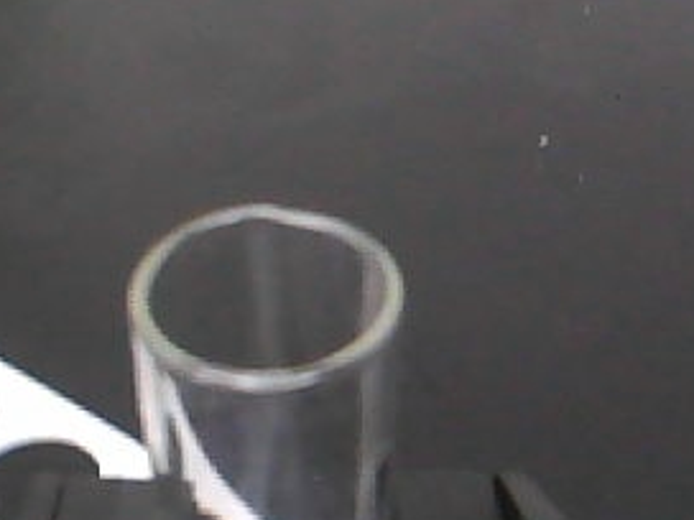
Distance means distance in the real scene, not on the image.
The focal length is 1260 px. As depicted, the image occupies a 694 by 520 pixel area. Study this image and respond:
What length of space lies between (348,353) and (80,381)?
29.3 cm

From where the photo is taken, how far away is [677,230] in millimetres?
429

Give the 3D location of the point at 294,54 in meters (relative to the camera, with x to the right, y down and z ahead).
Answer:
(-0.022, -0.085, 0.519)

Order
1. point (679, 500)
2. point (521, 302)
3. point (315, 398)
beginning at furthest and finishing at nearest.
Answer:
point (521, 302) → point (679, 500) → point (315, 398)

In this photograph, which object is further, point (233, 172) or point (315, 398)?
point (233, 172)

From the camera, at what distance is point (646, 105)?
49.0cm

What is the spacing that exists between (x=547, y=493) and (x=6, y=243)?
19.7 centimetres

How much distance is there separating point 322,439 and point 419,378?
28.5 cm

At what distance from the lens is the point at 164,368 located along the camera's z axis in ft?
0.292

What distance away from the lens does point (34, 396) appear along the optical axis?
0.754 feet

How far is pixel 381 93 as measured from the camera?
0.496m

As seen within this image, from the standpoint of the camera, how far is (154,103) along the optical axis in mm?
489

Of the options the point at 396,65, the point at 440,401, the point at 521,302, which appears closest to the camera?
the point at 440,401

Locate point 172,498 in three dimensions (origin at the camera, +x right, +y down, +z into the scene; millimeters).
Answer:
(-14, 19, 99)

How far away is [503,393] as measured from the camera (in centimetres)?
36.8

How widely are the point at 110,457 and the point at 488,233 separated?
0.231 metres

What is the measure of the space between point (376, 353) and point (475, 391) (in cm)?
28.3

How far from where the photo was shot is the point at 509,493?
0.108 meters

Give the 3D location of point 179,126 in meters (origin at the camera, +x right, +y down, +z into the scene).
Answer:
(-0.064, -0.051, 0.477)

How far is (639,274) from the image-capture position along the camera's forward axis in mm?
412

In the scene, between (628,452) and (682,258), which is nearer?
(628,452)

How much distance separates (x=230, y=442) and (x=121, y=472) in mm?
133

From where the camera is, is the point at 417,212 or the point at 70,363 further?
the point at 417,212
